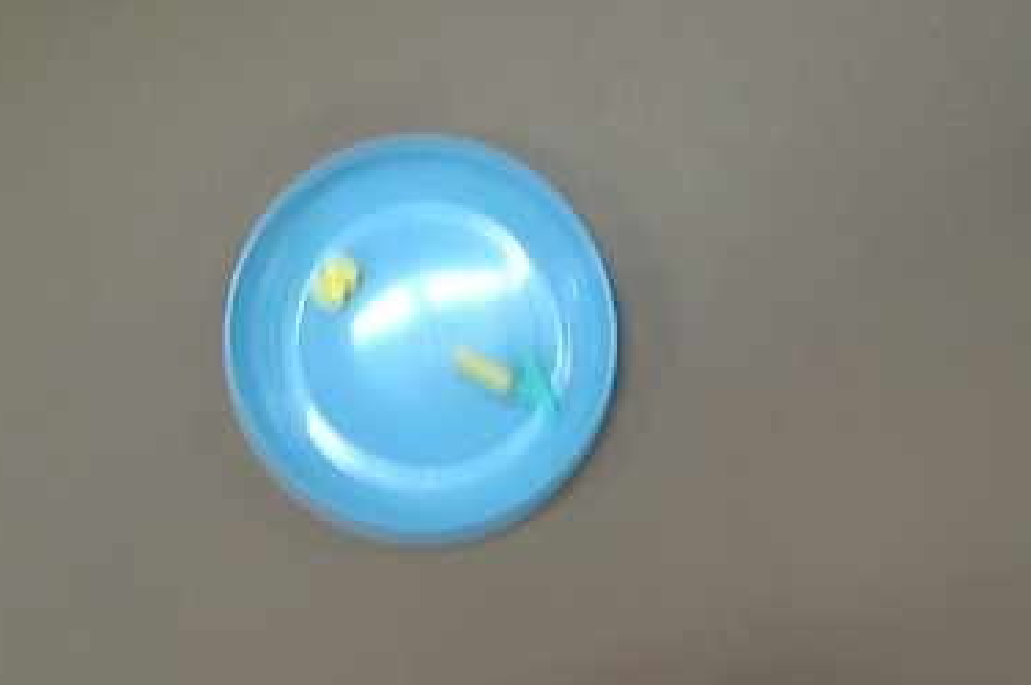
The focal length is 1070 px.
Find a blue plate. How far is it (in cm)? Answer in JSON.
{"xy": [423, 305], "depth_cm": 54.7}
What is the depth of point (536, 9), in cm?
54.0
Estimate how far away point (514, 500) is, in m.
0.542
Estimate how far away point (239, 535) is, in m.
0.569
